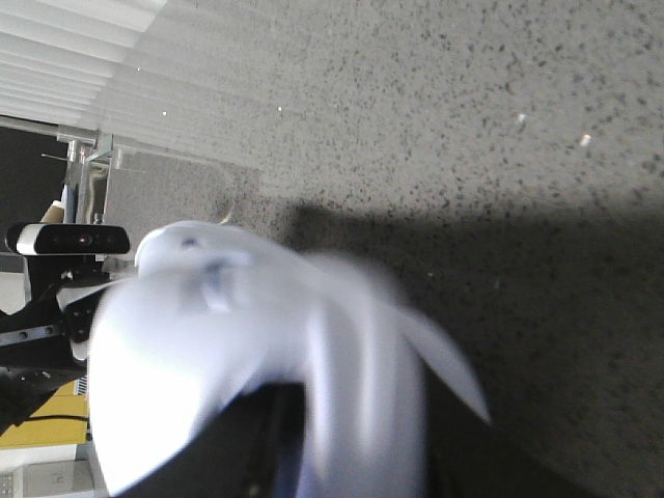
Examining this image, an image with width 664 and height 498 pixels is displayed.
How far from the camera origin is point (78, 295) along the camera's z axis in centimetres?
35.8

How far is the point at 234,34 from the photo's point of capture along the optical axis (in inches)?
18.62

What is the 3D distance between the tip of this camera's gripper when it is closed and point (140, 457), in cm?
7.0

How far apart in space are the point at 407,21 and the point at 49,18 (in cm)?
77.5

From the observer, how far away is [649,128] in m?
0.149

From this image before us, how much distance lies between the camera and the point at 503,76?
0.649 feet

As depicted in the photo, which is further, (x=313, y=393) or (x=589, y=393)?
(x=589, y=393)

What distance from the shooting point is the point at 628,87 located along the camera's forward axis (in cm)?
15.6

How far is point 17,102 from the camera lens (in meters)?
1.223

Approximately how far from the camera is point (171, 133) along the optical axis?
24.91 inches

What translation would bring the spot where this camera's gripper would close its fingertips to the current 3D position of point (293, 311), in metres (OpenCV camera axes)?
(-0.011, -0.014, 0.004)

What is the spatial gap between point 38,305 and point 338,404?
0.333 meters

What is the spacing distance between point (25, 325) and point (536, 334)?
0.326 meters

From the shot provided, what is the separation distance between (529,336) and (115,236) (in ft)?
1.222

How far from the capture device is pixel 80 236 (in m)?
0.418

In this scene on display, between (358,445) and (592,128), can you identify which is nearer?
(358,445)

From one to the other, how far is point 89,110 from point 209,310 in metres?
1.300

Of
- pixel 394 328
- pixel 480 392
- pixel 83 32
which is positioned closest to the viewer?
pixel 480 392

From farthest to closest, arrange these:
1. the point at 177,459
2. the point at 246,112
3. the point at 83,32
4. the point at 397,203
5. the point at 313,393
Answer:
the point at 83,32
the point at 246,112
the point at 397,203
the point at 313,393
the point at 177,459

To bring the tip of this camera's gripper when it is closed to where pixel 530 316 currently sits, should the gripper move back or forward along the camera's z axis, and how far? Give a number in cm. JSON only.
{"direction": "forward", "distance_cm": 5.6}

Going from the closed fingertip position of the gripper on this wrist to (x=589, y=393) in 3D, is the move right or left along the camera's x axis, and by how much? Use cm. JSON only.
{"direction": "right", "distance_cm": 7.4}

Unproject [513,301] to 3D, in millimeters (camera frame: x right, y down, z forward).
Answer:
(64, 22, 179)

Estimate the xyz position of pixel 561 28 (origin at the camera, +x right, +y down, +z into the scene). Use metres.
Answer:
(0.081, -0.072, 0.179)

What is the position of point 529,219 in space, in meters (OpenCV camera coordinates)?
(0.070, -0.006, 0.179)

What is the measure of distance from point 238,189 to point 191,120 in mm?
184

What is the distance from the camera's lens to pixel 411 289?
22.5cm
